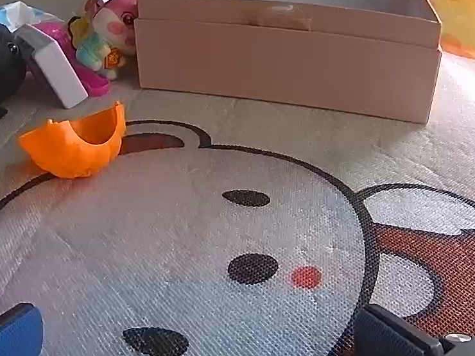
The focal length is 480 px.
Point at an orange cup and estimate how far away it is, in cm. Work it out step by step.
Pixel: (75, 144)
Opposite edges: (69, 120), (84, 177)
Size in the image = sqrt((84 - 69)^2 + (177 - 120)^2) = 59 px
Physical size: about 3.0 cm
Depth = focal length * physical size / size in the image = 480 * 3.0 / 59 = 24.4 cm
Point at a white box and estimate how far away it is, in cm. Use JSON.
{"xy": [56, 67], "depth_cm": 29.5}
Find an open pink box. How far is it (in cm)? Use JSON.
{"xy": [287, 50], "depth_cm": 28.7}
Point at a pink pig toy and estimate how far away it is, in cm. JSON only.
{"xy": [110, 28], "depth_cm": 32.1}
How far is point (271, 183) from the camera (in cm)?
23.6
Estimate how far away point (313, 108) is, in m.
0.304
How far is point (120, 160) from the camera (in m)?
0.259
